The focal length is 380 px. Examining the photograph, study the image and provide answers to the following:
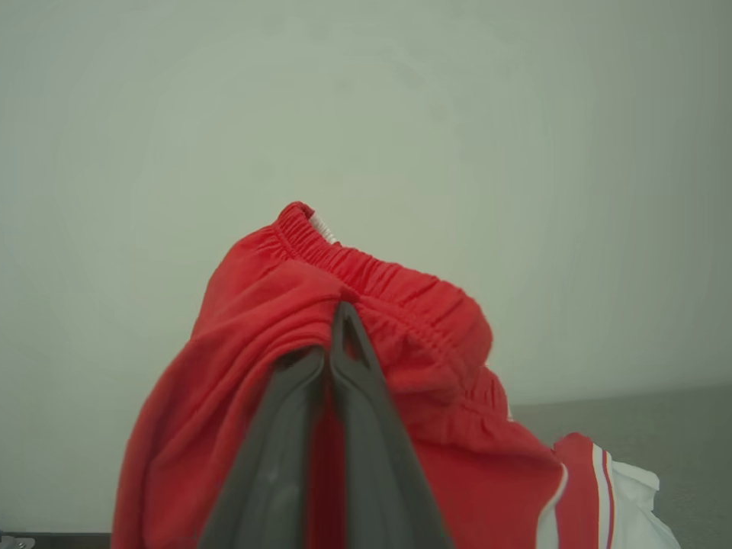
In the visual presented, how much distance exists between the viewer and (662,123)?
0.523 metres

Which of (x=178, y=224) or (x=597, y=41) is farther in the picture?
(x=178, y=224)

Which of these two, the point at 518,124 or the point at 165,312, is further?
the point at 165,312

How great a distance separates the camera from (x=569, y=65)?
509 millimetres

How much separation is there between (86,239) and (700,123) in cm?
93.5

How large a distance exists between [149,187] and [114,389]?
39.9 cm

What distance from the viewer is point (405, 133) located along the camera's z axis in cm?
54.2

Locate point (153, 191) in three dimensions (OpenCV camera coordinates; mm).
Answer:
(-334, -132, 574)

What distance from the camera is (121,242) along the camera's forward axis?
0.598 metres

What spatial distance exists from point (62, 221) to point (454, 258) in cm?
64.8

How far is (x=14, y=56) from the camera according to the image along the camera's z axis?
1.705 ft

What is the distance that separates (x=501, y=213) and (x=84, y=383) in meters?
0.812

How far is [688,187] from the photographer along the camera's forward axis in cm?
54.3

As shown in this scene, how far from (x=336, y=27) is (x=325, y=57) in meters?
0.038

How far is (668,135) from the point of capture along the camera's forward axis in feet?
1.728

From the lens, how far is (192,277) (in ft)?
2.002

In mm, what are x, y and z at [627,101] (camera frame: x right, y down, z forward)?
(348, -229, 519)

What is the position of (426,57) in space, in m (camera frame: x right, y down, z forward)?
(0.079, -0.285, 0.513)

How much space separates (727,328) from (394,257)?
0.546 m

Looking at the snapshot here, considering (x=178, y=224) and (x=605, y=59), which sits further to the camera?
(x=178, y=224)

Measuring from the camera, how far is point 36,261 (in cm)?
60.9
